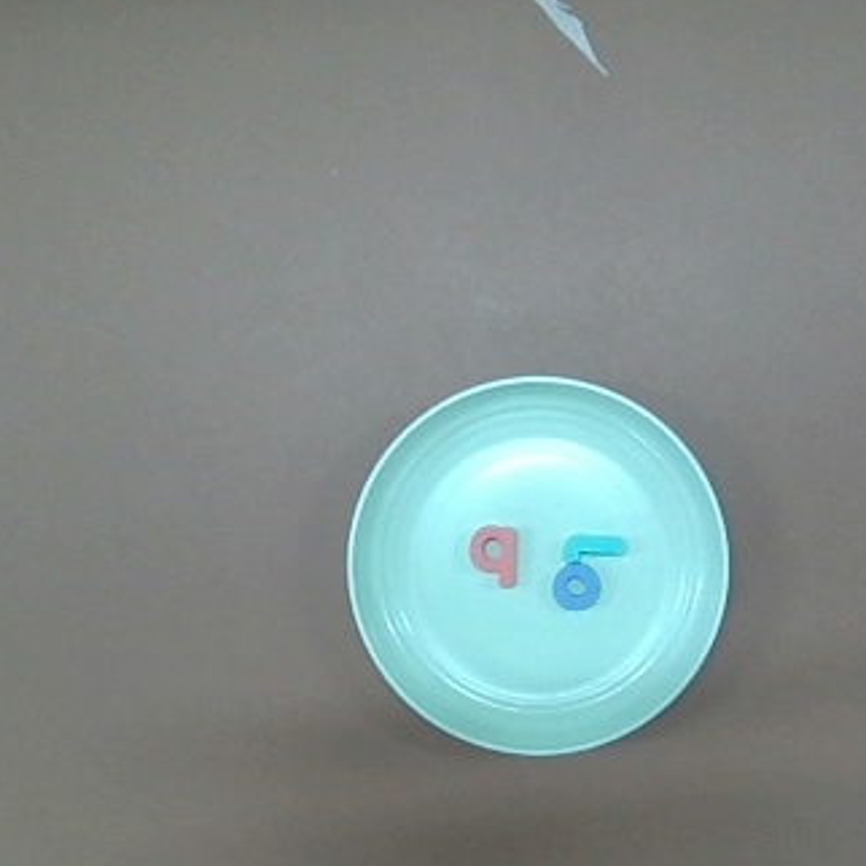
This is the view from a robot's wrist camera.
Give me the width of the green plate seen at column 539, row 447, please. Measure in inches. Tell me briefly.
The green plate seen at column 539, row 447 is roughly 7.7 inches across.
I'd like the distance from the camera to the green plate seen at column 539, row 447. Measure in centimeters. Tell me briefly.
The green plate seen at column 539, row 447 appears at a camera distance of 55.2 centimeters.
